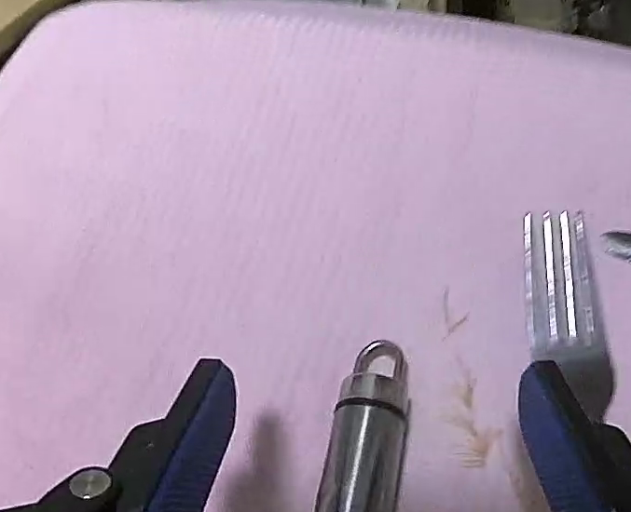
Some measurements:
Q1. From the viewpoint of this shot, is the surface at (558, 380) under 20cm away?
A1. Yes.

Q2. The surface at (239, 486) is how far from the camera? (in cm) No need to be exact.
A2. 14cm.

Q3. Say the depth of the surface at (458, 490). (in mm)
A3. 135mm.

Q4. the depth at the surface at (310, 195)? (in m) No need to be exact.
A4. 0.20m.

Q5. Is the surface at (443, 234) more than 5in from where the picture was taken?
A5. Yes.

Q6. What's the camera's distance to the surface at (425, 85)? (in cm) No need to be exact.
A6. 22cm.

